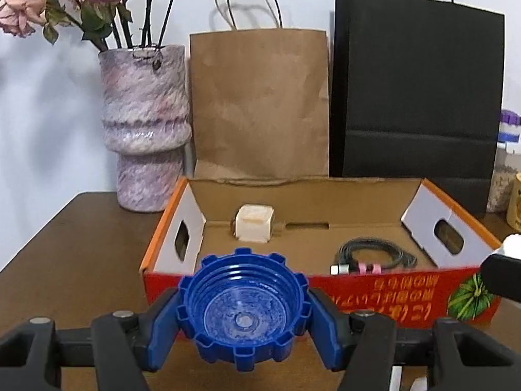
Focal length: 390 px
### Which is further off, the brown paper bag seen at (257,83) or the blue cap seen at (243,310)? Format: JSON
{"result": "brown paper bag"}

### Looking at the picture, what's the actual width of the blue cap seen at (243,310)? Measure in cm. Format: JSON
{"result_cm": 4.8}

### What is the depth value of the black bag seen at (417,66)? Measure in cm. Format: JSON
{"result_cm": 46.9}

